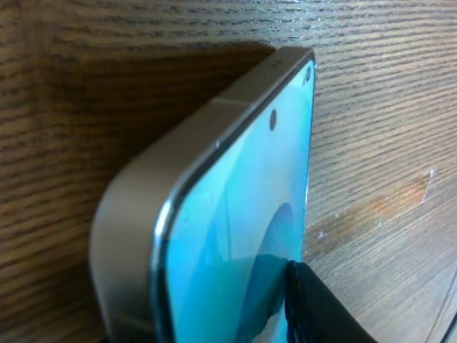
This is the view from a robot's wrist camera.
Q1. pointing at the phone: required horizontal and vertical move
Answer in millimetres. Digits only. Count right and down as positive.
A1. (-5, -41)

